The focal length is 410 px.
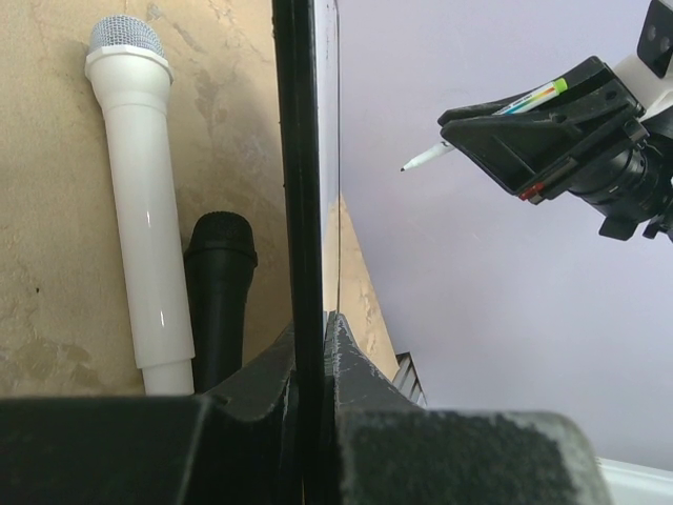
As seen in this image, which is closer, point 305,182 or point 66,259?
point 305,182

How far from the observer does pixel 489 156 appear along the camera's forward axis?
31.9 cm

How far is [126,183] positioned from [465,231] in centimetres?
52.2

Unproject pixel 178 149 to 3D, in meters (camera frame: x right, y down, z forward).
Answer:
(-0.129, -0.083, 0.319)

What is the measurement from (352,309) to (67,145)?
15.27 inches

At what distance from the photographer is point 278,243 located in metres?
0.419

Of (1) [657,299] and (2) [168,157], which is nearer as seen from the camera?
(2) [168,157]

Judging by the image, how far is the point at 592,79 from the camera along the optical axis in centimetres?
30.0

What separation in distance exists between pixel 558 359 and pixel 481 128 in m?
0.476

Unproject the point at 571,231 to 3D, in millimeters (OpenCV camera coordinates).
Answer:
(335, -35, 598)

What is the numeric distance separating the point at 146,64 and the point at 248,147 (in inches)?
7.02

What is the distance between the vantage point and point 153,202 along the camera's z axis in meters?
0.237

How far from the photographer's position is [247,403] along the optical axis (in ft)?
0.241

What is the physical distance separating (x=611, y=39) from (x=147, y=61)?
59.1 cm

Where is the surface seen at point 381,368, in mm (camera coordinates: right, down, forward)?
(54, 160, 582)

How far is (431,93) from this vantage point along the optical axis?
2.075ft

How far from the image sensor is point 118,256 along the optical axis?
0.241m

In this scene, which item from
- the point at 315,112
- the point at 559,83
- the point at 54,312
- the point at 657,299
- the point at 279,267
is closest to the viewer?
the point at 315,112

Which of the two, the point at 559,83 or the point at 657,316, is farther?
the point at 657,316

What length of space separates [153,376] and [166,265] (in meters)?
0.061

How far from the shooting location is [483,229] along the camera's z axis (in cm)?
63.9

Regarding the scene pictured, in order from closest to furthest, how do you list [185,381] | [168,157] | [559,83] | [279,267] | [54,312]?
1. [54,312]
2. [185,381]
3. [168,157]
4. [559,83]
5. [279,267]

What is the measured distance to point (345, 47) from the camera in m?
0.665
